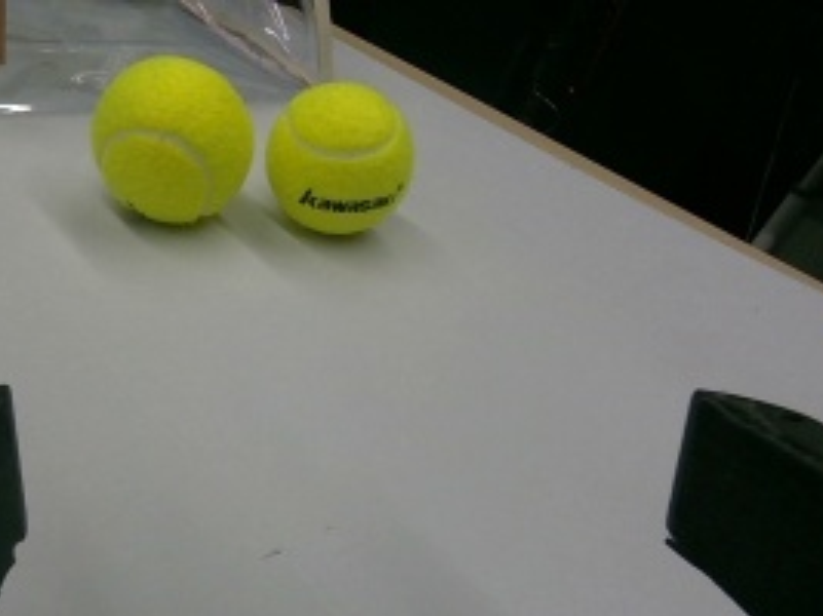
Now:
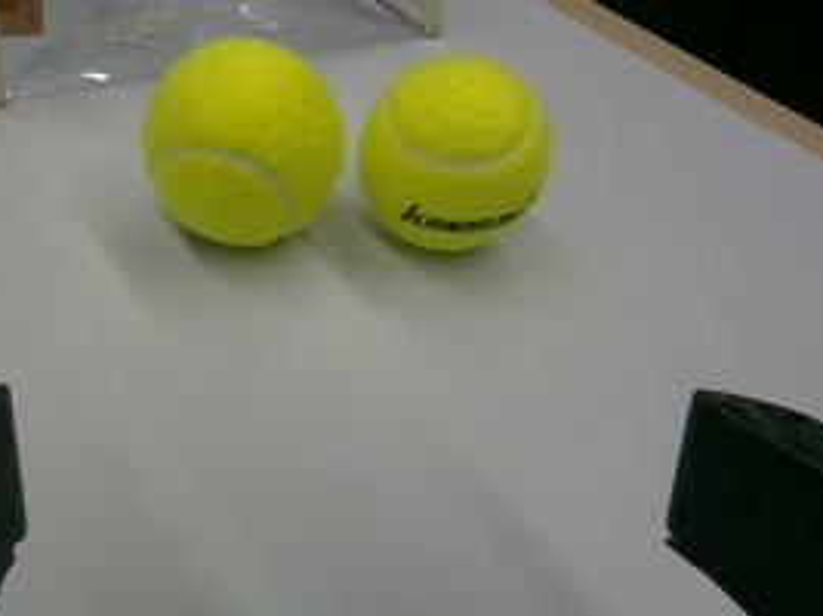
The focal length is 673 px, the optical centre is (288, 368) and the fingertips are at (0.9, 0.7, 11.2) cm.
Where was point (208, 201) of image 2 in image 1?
[145, 174]
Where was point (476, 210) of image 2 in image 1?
[357, 192]
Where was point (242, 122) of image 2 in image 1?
[173, 111]
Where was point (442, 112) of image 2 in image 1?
[327, 116]
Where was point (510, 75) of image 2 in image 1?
[378, 94]
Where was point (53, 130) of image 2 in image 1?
[10, 141]
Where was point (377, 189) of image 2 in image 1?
[280, 179]
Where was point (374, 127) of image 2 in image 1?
[276, 132]
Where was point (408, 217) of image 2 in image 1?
[305, 200]
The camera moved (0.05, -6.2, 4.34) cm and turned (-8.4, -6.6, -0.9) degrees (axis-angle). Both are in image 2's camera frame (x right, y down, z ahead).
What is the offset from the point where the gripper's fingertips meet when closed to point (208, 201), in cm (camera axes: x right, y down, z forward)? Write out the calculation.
Same point in image 1: (145, 174)
Lens distortion: small
Without the rotation = (145, 174) rotated by (8.4, 6.6, 0.9) degrees = (223, 64)
Disparity in y = 64 - 201 = -137 px
Pixels from centre = 64 - 368 = -304 px
Depth = (focal length · move down - pixels from centre · move ahead) / disparity = (673 · (-6.2) - (-304) · 4.34) / (-137) = (-4172.6 - (-1319.36)) / (-137) = -2853.24 / (-137) = 20.8 cm
Right of the camera = (x - centre x) · depth / focal length = (208 - 288) · 20.8 / 673 = -2.5 cm
Down from the camera = (y - centre y) · depth / focal length = (201 - 368) · 20.8 / 673 = -5.2 cm
Offset = (right, down, depth) - fingertips = (-2.5, -5.2, 20.8) - (0.9, 0.7, 11.2) = (-3.4, -5.9, 9.6) cm
Would closing now pinch that exact spot? no
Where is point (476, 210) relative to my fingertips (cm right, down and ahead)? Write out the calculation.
Same point in image 1: (357, 192)
Lens distortion: small
Without the rotation = (357, 192) rotated by (8.4, 6.6, 0.9) degrees = (446, 79)
Disparity in y = 79 - 210 = -131 px
Pixels from centre = 79 - 368 = -289 px
Depth = (focal length · move down - pixels from centre · move ahead) / disparity = (673 · (-6.2) - (-289) · 4.34) / (-131) = (-4172.6 - (-1254.26)) / (-131) = -2918.34 / (-131) = 22.3 cm
Right of the camera = (x - centre x) · depth / focal length = (476 - 288) · 22.3 / 673 = 6.2 cm
Down from the camera = (y - centre y) · depth / focal length = (210 - 368) · 22.3 / 673 = -5.2 cm
Offset = (right, down, depth) - fingertips = (6.2, -5.2, 22.3) - (0.9, 0.7, 11.2) = (5.3, -5.9, 11.1) cm
Would closing now pinch that exact spot? no
